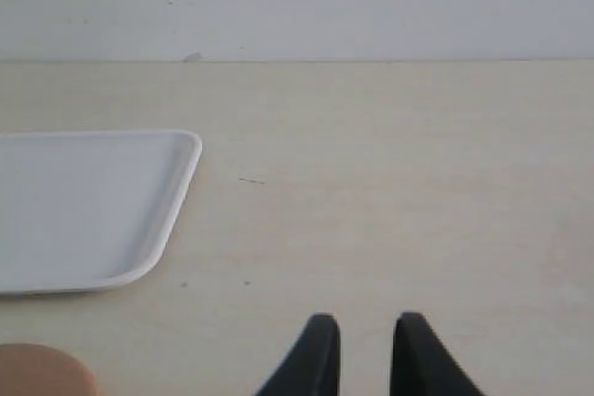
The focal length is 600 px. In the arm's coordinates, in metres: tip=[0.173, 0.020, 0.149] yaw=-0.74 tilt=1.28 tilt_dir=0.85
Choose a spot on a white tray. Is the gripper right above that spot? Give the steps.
White tray: at (83, 206)
Where the gripper would land: below the image
Error right in the image ~ -0.223 m
Error up in the image ~ 0.281 m
Image right, in the arm's axes = (cos(yaw), sin(yaw)) = (cos(-0.74), sin(-0.74)) = (0.738, -0.674)
Image up, in the arm's axes = (-sin(yaw), cos(yaw)) = (0.674, 0.738)
Move = error right * image right + error up * image up = -0.223 * (0.738, -0.674) + 0.281 * (0.674, 0.738) = (0.025, 0.358) m
New position = tip + move = (0.173, 0.020) + (0.025, 0.358) = (0.198, 0.378) m
Distance to move = sqrt(0.025**2 + 0.358**2) = 0.359 m
Lined up (within 0.02 m)? 0.359 >= 0.02, so no
